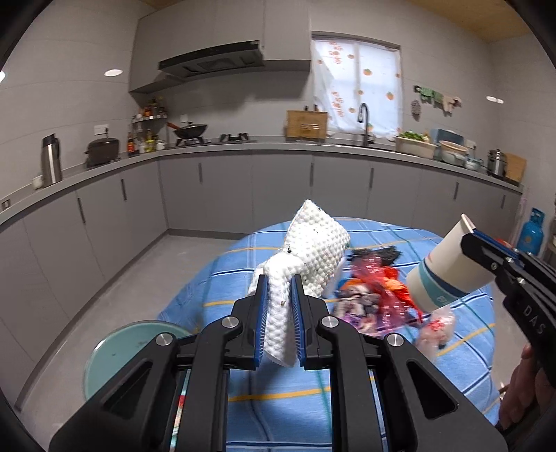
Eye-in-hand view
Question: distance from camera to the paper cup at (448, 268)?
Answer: About 133 mm.

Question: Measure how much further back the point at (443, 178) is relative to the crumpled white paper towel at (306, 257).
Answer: About 1165 mm.

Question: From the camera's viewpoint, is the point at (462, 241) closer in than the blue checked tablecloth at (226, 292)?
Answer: Yes.

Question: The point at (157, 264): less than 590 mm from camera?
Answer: No.

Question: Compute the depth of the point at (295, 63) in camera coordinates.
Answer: About 1352 mm.

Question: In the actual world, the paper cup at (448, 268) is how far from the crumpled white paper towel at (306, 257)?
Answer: About 125 mm.

